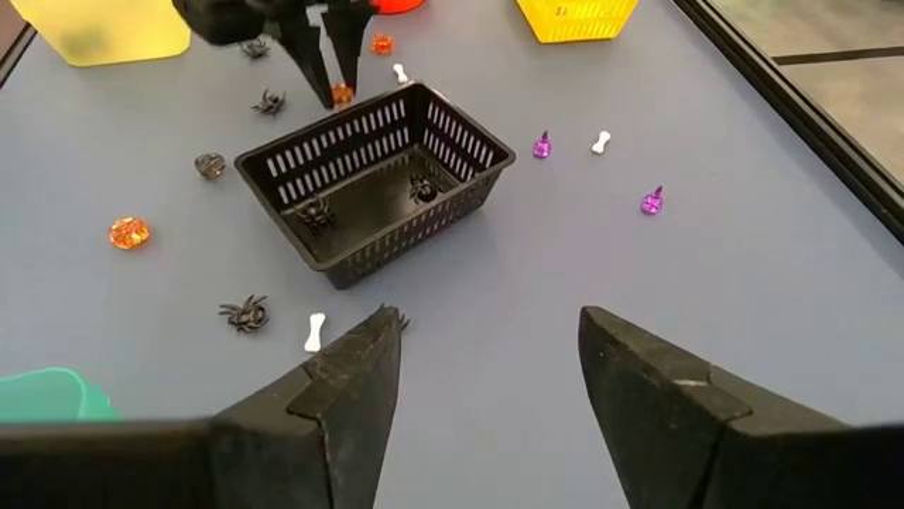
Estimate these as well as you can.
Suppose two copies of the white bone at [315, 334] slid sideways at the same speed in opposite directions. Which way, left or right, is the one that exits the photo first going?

left

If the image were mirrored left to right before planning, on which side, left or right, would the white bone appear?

right

